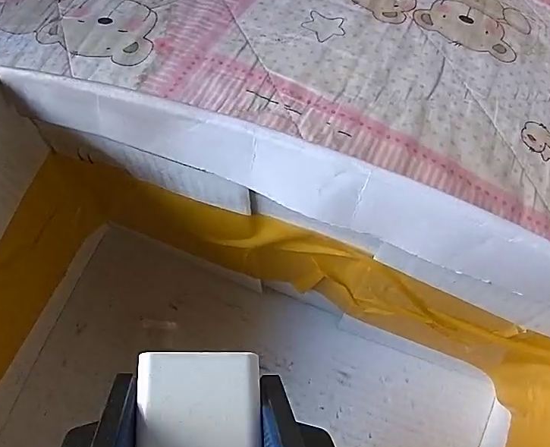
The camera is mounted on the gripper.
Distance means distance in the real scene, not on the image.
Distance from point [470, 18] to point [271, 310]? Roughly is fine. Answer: 264 millimetres
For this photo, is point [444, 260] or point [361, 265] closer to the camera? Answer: point [444, 260]
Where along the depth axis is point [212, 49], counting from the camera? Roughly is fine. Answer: 291 millimetres
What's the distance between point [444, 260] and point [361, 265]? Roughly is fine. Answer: 37 millimetres
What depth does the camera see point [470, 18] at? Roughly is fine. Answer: 306 millimetres
